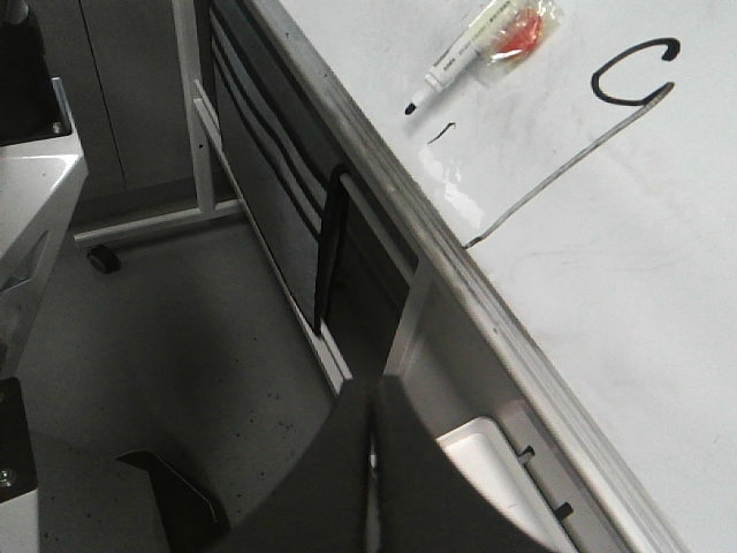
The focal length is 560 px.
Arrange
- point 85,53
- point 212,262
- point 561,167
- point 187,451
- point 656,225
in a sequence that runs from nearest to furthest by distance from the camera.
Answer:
point 656,225 < point 561,167 < point 85,53 < point 187,451 < point 212,262

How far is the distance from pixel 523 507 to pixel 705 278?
20.9 centimetres

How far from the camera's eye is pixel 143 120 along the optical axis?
3.876ft

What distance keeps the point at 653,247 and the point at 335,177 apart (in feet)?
0.961

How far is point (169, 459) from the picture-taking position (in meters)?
1.087

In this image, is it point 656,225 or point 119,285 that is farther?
point 119,285

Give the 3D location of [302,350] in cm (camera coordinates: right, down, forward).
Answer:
(-15.8, 19.3, 126.1)

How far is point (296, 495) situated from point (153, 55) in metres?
1.167

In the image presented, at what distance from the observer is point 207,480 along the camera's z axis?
1069 mm

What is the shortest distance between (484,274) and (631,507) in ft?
0.414

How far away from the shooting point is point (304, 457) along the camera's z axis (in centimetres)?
8.3

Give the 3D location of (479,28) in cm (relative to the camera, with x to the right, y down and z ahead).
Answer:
(6.5, -14.3, 34.3)

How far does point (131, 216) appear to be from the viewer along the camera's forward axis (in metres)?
1.366

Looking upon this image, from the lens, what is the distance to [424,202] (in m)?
0.336

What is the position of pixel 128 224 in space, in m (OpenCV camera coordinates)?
(-0.581, -0.096, 1.347)

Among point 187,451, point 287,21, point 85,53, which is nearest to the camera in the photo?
point 287,21

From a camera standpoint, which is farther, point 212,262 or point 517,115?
point 212,262

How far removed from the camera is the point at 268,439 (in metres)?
1.133

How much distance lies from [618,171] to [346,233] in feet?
1.061

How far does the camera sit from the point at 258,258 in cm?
140.8

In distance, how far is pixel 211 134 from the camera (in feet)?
3.423

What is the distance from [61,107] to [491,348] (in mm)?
423

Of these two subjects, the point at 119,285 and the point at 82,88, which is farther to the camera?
the point at 119,285
